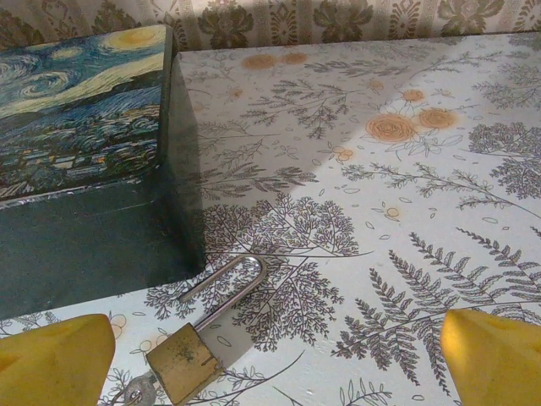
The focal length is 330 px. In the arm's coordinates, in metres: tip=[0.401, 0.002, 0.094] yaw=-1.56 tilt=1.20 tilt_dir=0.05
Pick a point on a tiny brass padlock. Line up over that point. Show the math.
Tiny brass padlock: pixel (183, 364)
Where the gripper would land: (291, 400)
Error right in the image ≈ -0.050 m
Error up in the image ≈ 0.014 m
Image right, in the arm's axes = (cos(yaw), sin(yaw)) = (cos(-1.56), sin(-1.56)) = (0.011, -1.000)
Image up, in the arm's axes = (-sin(yaw), cos(yaw)) = (1.000, 0.011)
Move = error right × image right + error up × image up = -0.050 × (0.011, -1.000) + 0.014 × (1.000, 0.011) = (0.013, 0.050) m
New position = tip + move = (0.401, 0.002) + (0.013, 0.050) = (0.414, 0.052) m
Distance to move = √(0.013² + 0.050²) = 0.052 m
Lined up already (within 0.02 m)? 0.052 ≥ 0.02, so no
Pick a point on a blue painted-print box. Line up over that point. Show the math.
Blue painted-print box: pixel (98, 199)
Where the gripper would land: (291, 400)
Error right in the image ≈ -0.073 m
Error up in the image ≈ 0.057 m
Image right, in the arm's axes = (cos(yaw), sin(yaw)) = (cos(-1.56), sin(-1.56)) = (0.011, -1.000)
Image up, in the arm's axes = (-sin(yaw), cos(yaw)) = (1.000, 0.011)
Move = error right × image right + error up × image up = -0.073 × (0.011, -1.000) + 0.057 × (1.000, 0.011) = (0.056, 0.074) m
New position = tip + move = (0.401, 0.002) + (0.056, 0.074) = (0.457, 0.076) m
Distance to move = √(0.056² + 0.074²) = 0.093 m
Lined up already (within 0.02 m)? 0.093 ≥ 0.02, so no
